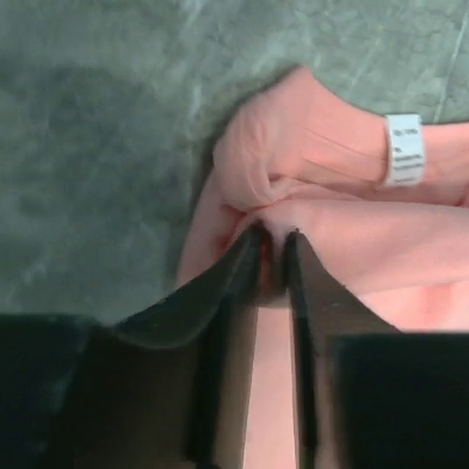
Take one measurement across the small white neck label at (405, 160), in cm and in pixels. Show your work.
Real span ≈ 3.1 cm
Edge pixels: (405, 115), (405, 185)
Apparent span = 185 - 115 = 70 px
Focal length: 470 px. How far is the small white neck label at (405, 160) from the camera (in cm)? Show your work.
Distance from the camera = focal length * real span / apparent span = 470 * 3.1 / 70 = 20.8 cm
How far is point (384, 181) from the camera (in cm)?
20.2
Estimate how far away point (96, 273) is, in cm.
14.2
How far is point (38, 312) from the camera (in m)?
0.134
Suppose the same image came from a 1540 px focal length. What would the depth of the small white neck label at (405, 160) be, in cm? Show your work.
Distance from the camera = focal length * real span / apparent span = 1540 * 3.1 / 70 = 68.2 cm
